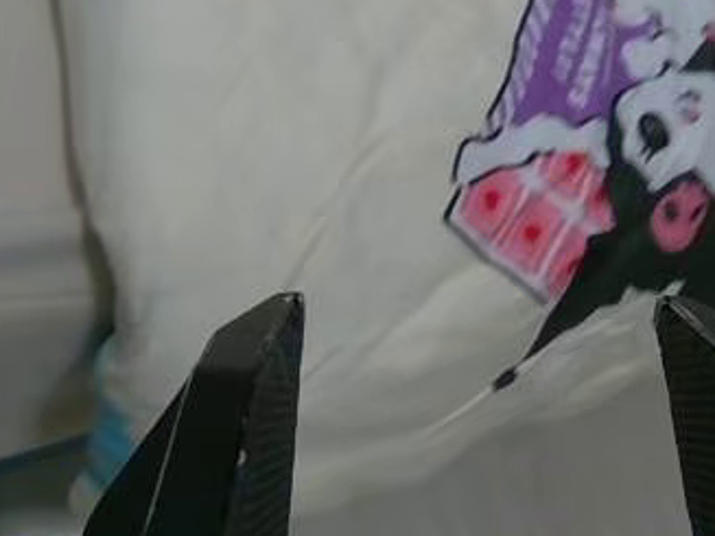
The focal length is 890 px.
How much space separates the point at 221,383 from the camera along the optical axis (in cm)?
8.8

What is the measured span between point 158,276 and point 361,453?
124 mm

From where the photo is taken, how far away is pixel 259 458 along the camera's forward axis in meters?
0.087

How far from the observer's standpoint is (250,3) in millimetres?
329

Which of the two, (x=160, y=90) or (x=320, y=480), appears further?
(x=320, y=480)

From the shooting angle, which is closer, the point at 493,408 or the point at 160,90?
the point at 160,90

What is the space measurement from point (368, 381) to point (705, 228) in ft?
0.636

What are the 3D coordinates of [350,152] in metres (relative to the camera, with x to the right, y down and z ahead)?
(-0.003, -0.044, 0.327)

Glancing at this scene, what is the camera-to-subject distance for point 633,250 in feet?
1.310

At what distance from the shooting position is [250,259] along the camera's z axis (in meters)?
0.309

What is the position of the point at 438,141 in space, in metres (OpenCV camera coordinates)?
(0.032, -0.051, 0.347)

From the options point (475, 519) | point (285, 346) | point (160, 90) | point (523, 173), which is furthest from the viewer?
point (475, 519)

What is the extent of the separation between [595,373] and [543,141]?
13.1 centimetres

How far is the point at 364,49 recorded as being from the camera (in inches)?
13.62

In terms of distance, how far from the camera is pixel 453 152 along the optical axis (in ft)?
1.148

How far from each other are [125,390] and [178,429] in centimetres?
25.0

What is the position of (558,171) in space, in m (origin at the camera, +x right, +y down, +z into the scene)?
(0.087, -0.042, 0.376)

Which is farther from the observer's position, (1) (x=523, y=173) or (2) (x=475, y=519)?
(2) (x=475, y=519)

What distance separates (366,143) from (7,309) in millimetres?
141

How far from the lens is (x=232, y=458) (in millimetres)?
80

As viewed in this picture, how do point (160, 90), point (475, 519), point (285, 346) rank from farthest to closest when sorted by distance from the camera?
point (475, 519)
point (160, 90)
point (285, 346)

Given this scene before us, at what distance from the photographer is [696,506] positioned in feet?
0.331

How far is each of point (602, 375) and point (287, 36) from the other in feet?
0.775
